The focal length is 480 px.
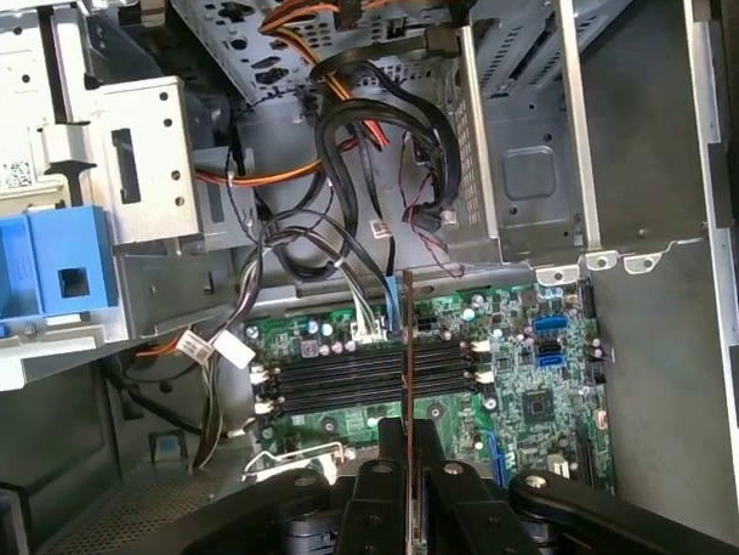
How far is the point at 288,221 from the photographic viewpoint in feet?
1.106

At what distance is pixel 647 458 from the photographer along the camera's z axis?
0.293 m

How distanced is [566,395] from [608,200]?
0.135 m

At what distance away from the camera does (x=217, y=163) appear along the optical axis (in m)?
0.285

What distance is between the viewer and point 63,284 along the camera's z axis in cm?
18.0

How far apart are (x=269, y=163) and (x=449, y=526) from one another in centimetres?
28.1

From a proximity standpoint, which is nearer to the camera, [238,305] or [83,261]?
[83,261]

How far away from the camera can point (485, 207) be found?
0.200 m

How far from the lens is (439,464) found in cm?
12.0

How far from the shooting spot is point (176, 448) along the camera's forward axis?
0.344 m

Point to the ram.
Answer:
[407, 352]

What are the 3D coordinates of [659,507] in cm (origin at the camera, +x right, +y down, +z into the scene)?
(17.7, 14.0, 28.6)

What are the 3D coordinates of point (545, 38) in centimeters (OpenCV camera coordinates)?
(9.1, -12.3, 24.6)

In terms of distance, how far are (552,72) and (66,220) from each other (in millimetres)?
281

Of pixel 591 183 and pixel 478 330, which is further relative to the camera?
pixel 478 330

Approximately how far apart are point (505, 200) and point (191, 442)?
284 millimetres

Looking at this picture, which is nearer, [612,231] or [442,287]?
[612,231]

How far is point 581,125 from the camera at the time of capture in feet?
0.624
